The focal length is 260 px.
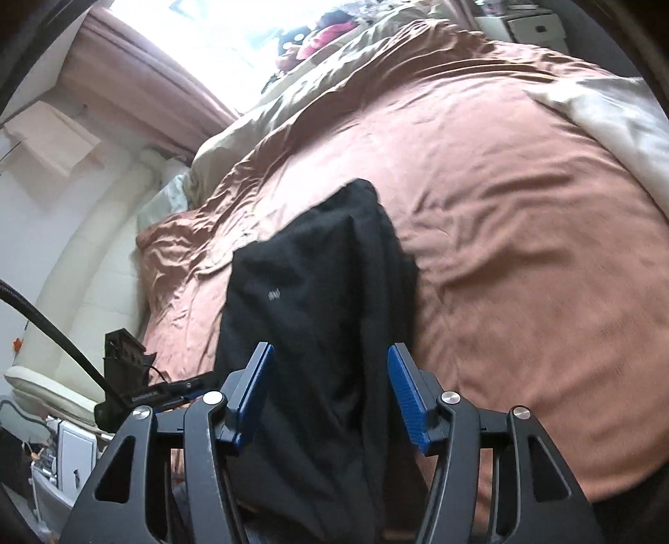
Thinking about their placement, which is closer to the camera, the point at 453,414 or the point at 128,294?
the point at 453,414

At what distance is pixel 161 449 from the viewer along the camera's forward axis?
58 millimetres

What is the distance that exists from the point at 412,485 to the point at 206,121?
179.7cm

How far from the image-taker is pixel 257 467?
19.2cm

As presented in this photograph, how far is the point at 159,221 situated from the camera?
1.08m

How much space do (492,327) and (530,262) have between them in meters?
0.07

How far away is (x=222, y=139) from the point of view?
3.318 feet

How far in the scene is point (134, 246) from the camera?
3.506 feet

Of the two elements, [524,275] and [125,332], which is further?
[125,332]

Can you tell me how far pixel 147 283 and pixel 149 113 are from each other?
3.465 ft

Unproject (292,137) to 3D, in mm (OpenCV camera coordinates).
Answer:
(-122, -452, 729)

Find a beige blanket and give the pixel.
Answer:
(335,55)

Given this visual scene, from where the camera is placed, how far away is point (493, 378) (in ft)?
0.50

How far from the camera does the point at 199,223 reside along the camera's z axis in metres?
0.95

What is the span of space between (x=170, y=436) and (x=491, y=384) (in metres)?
0.19

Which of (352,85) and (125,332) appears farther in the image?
(352,85)

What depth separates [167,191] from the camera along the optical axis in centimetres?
112.9

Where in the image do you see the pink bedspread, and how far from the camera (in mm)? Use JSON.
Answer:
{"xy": [523, 251], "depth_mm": 186}

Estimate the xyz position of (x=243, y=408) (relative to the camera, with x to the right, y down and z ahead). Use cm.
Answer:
(-2.9, 4.1, 7.4)
